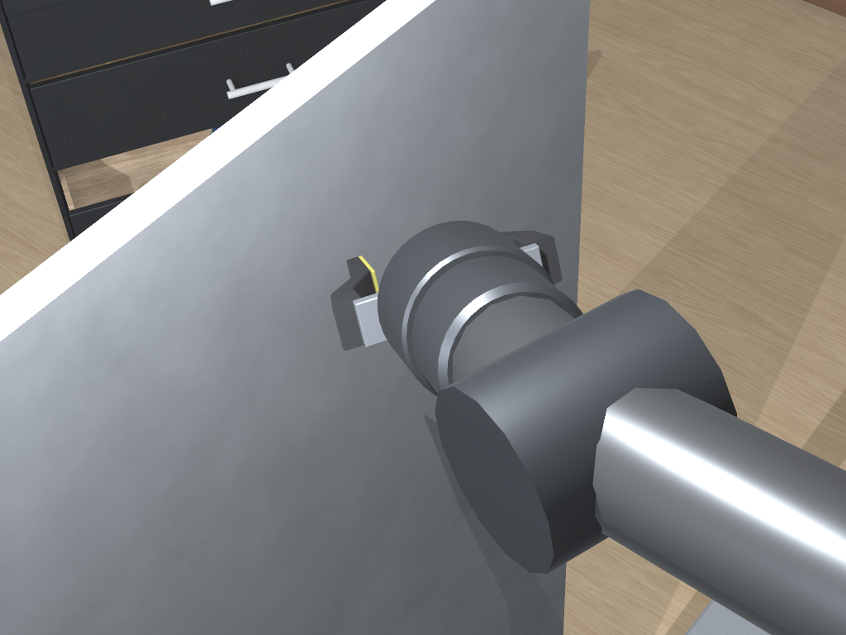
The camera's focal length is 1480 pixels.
**What depth would a depth sensor at the camera report for the spot at column 798, row 568, in inches? Reply in plain English.**
It's 17.2in away.

**For my depth test, please say which of the spot at column 766, row 246 and the spot at column 488, row 572 is the farther object. Reply in plain English.**
The spot at column 766, row 246 is deeper.

**Please verify whether the lens is less than 10in from the spot at column 556, row 491. True or false?**
false

**Tell me how far it is between the spot at column 364, row 0 and the spot at column 774, row 471. (in inches) Reply in plain English.**
Approximately 68.8in.

**How far apart, point to point, are the spot at column 556, row 491 and the spot at column 798, row 568, in inches? Reply in plain English.**
I get 3.3in.

**What depth would a depth sensor at the camera report for the spot at column 364, row 0, in inches? Reply in plain English.**
I'd estimate 83.4in.

**Find the real distance, not the image one, between the spot at column 575, row 164 and the spot at column 488, row 572. (in inches) Reply in plain English.**
It's about 14.6in.

**Quick one: depth of the spot at column 575, row 164, in inches? Reply in plain English.**
The spot at column 575, row 164 sits about 37.5in away.

